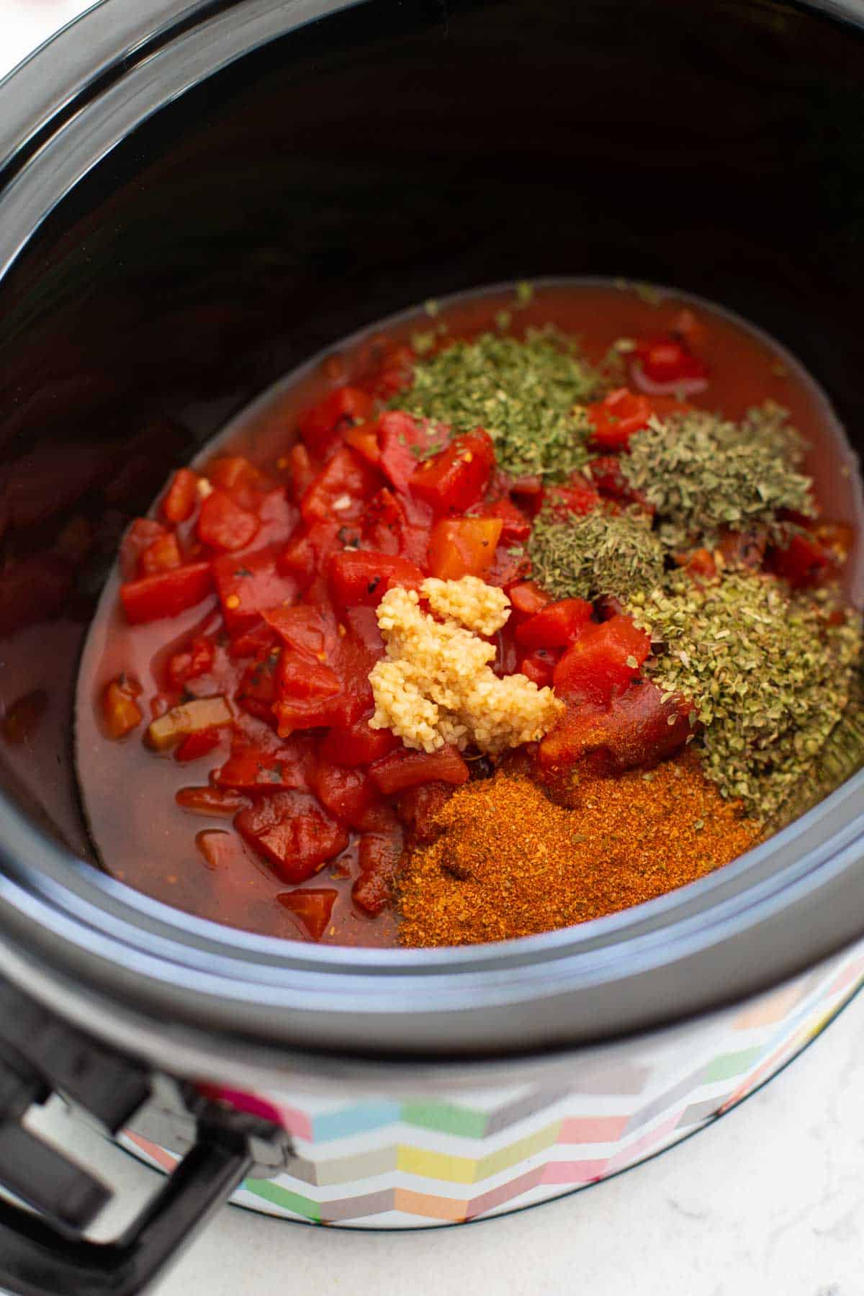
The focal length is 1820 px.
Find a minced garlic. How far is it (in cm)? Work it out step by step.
Pixel: (452, 673)
Opposite edges: (387, 592), (515, 745)
Apparent size = sqrt((515 - 387)^2 + (745 - 592)^2) = 199 px
Physical size ≈ 5.5 cm
Distance from the camera = focal length * physical size / apparent size = 1820 * 5.5 / 199 = 50.3 cm
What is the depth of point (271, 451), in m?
0.610
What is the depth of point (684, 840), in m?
0.506
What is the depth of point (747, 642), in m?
0.523
